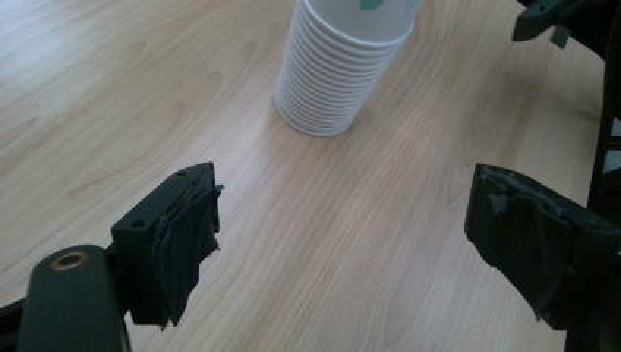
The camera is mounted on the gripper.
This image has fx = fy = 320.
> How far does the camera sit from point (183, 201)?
About 0.079 meters.
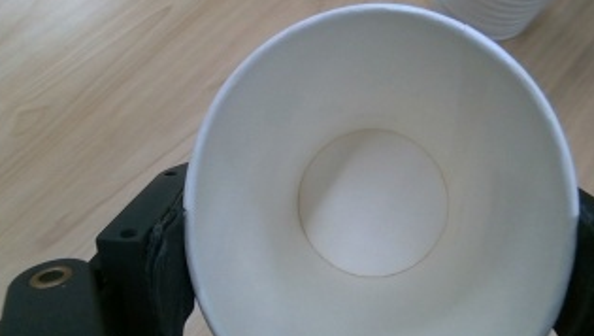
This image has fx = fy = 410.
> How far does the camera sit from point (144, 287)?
About 0.069 meters.
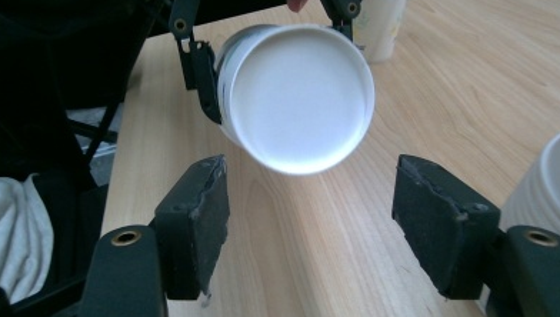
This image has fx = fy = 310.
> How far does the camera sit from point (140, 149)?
About 0.304 meters.
